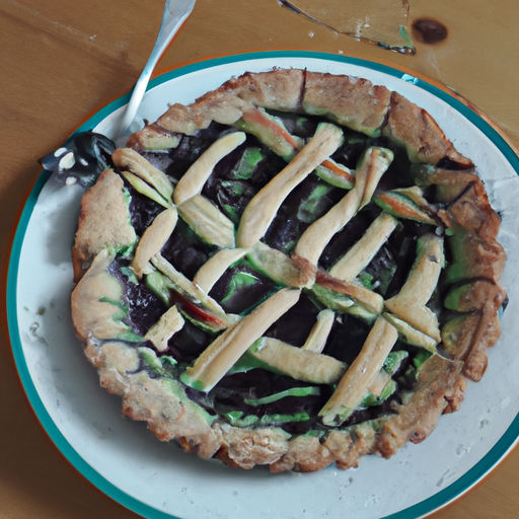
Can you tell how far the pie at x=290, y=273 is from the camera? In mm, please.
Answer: 432
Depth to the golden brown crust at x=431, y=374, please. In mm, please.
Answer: 426
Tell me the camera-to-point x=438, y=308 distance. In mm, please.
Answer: 447
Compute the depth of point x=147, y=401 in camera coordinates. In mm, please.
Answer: 419
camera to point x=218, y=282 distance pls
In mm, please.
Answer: 435
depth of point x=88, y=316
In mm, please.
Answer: 424
